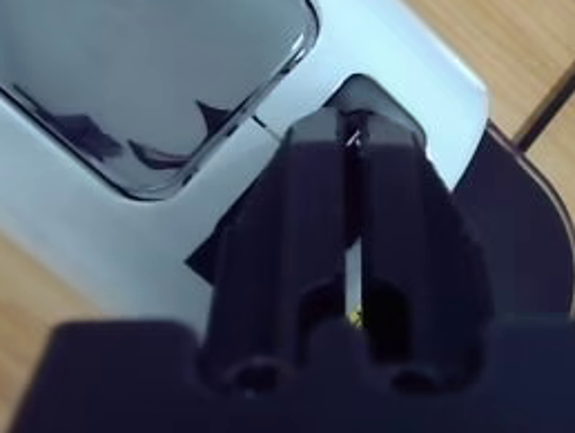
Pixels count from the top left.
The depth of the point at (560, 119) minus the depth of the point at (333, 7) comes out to 236 mm.
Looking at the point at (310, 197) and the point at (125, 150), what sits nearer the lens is the point at (310, 197).
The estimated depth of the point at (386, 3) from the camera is 132 mm.
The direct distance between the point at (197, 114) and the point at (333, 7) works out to 33 mm.
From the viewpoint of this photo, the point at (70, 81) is 117 mm away.
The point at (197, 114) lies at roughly 119 mm from the camera.
